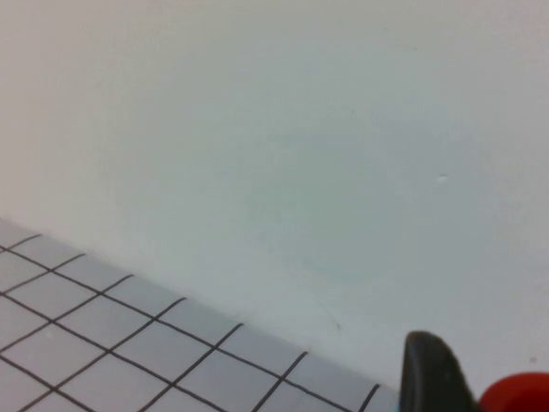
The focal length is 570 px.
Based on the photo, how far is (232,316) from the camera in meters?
0.369

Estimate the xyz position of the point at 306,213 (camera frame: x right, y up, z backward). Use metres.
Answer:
(0.018, -0.005, -0.320)

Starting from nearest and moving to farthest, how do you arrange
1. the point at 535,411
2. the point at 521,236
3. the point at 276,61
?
the point at 535,411
the point at 521,236
the point at 276,61

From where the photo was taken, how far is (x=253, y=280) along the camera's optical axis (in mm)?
353

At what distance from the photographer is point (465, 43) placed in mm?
257

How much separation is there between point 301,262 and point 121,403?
0.123 meters

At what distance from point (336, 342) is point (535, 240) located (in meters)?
0.127

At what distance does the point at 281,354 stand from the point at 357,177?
0.387ft

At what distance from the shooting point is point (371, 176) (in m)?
0.295

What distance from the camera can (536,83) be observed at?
0.248 metres

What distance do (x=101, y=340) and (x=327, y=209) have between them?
0.498 feet

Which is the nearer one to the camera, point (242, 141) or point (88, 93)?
point (242, 141)

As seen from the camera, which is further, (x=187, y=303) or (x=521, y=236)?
(x=187, y=303)

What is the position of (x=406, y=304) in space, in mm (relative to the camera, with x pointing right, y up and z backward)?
(71, -53, -307)

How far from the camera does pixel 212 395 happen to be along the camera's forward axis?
300mm

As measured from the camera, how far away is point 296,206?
322 mm

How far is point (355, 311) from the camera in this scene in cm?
32.4

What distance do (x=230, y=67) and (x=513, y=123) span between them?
0.149 meters

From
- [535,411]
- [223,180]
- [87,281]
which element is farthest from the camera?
[87,281]

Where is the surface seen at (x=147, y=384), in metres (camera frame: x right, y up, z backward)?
(-0.068, -0.095, -0.302)

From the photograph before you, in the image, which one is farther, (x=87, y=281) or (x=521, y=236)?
(x=87, y=281)

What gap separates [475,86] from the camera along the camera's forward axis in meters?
0.260
